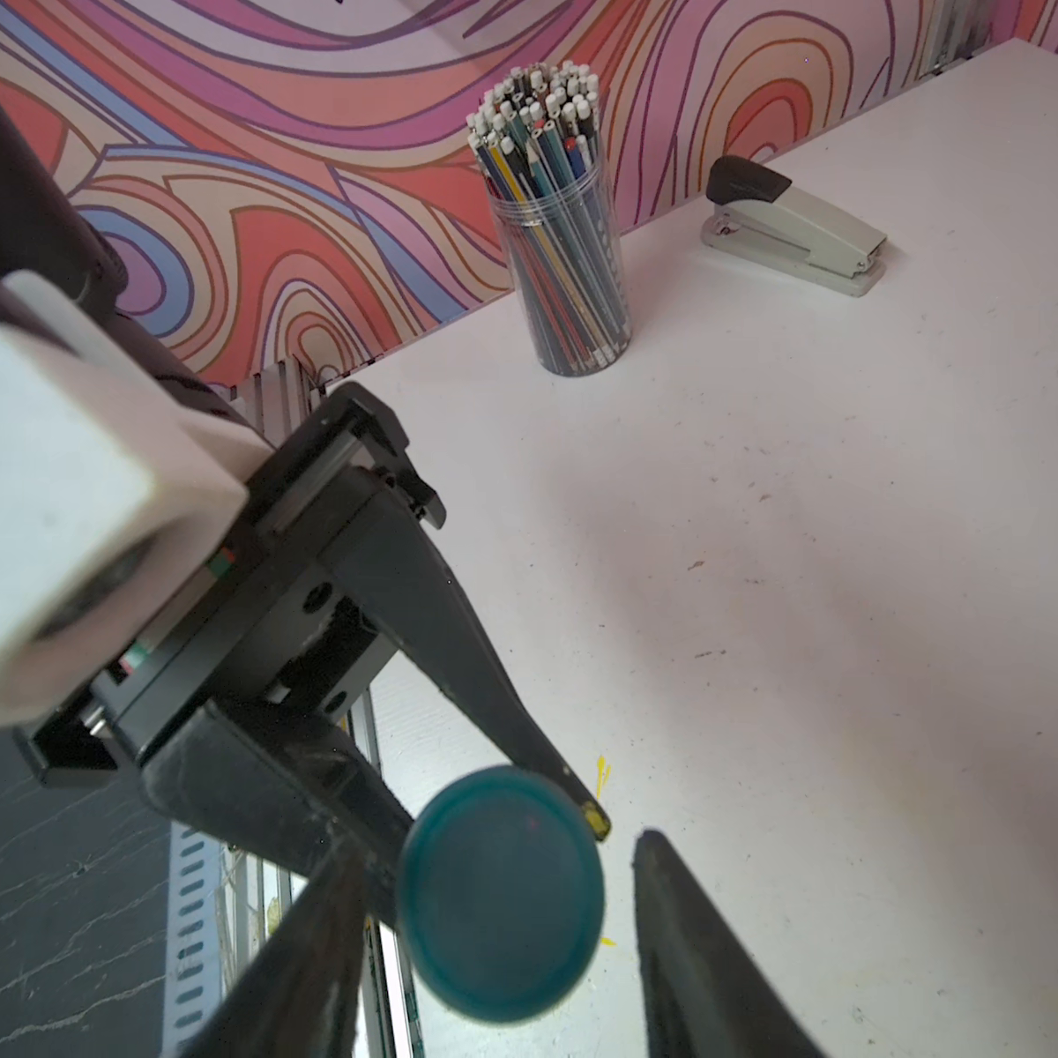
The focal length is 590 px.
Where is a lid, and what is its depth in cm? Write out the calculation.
Position in the image: (501, 903)
Edge pixels: (397, 895), (605, 895)
Apparent span = 605 - 397 = 208 px
Real span ~ 3.3 cm
Distance from the camera = focal length * real span / apparent span = 590 * 3.3 / 208 = 9.4 cm
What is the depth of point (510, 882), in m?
0.095
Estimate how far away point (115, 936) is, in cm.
37.9
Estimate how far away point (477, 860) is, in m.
0.096
